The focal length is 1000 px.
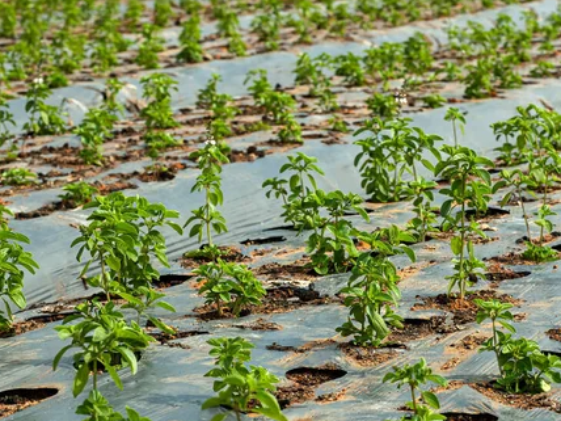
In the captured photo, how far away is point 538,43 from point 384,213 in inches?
294

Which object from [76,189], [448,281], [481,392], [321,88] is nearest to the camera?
[481,392]

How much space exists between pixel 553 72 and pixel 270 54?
132 inches

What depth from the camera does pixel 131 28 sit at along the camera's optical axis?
14066 millimetres

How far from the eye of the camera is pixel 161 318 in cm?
517

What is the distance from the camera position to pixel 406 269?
18.9 feet

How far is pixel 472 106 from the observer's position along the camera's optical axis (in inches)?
382

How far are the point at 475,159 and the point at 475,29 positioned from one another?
6697 mm

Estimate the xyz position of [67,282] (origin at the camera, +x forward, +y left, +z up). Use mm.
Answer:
(6197, 1305, -443)

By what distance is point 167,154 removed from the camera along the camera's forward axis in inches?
330

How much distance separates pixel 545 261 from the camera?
5.68m

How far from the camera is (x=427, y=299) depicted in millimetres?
5216

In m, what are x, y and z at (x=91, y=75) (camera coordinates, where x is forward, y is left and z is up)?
(11.26, 2.10, 1.50)

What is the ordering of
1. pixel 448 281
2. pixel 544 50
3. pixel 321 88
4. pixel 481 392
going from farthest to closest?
pixel 544 50 → pixel 321 88 → pixel 448 281 → pixel 481 392

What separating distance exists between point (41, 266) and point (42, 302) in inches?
18.0

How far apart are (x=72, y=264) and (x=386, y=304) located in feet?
7.92

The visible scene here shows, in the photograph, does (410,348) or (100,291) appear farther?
(100,291)

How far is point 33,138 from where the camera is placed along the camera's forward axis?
358 inches

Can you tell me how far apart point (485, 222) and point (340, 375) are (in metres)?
2.54

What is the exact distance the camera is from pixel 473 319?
4.92m

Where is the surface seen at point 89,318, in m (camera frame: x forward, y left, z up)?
(3.96, 0.75, -0.42)

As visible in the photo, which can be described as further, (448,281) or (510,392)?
(448,281)

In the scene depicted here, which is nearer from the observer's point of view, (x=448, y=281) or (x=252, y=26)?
(x=448, y=281)
